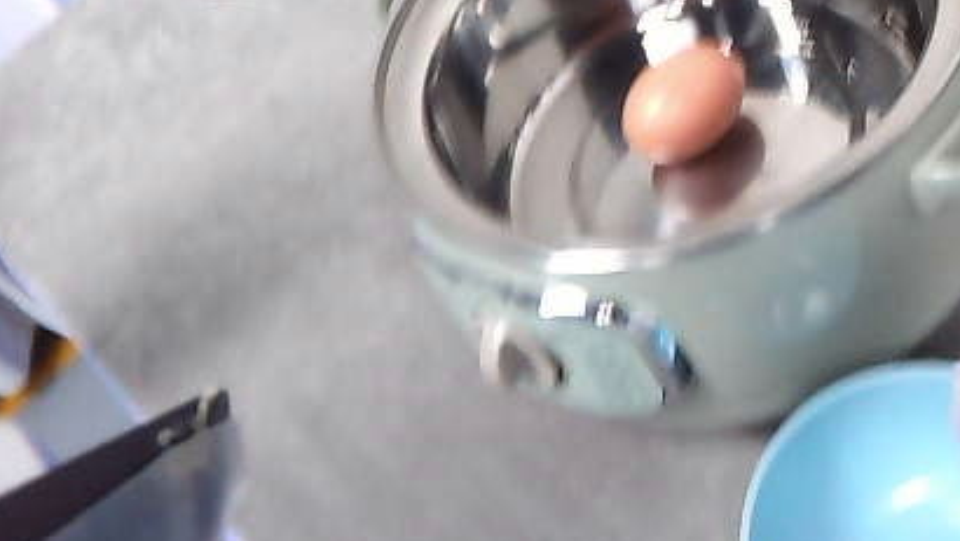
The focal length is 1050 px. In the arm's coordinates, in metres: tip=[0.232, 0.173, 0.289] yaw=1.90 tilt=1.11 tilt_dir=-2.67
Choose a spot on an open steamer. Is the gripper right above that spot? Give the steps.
Open steamer: pixel (780, 291)
Going straight down, the gripper lands: below the picture
Error right in the picture ≈ 0.012 m
Error up in the picture ≈ 0.144 m
Picture right, in the arm's axes = (cos(yaw), sin(yaw)) = (cos(1.90), sin(1.90)) = (-0.323, 0.946)
Picture up, in the arm's axes = (-sin(yaw), cos(yaw)) = (-0.946, -0.323)
Move = error right · picture right + error up · picture up = 0.012 · (-0.323, 0.946) + 0.144 · (-0.946, -0.323) = (-0.140, -0.035) m
Target = tip + move = (0.232, 0.173) + (-0.140, -0.035) = (0.092, 0.138) m
Distance to move = √((-0.140)² + (-0.035)²) = 0.144 m
Lined up (within 0.02 m)? 0.144 ≥ 0.02, so no
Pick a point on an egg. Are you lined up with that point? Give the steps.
Egg: pixel (680, 99)
Going straight down, the gripper lands: below the picture
Error right in the picture ≈ -0.021 m
Error up in the picture ≈ 0.255 m
Picture right, in the arm's axes = (cos(yaw), sin(yaw)) = (cos(1.90), sin(1.90)) = (-0.323, 0.946)
Picture up, in the arm's axes = (-sin(yaw), cos(yaw)) = (-0.946, -0.323)
Move = error right · picture right + error up · picture up = -0.021 · (-0.323, 0.946) + 0.255 · (-0.946, -0.323) = (-0.234, -0.102) m
Target = tip + move = (0.232, 0.173) + (-0.234, -0.102) = (-0.002, 0.071) m
Distance to move = √((-0.234)² + (-0.102)²) = 0.255 m
Lined up (within 0.02 m)? 0.255 ≥ 0.02, so no
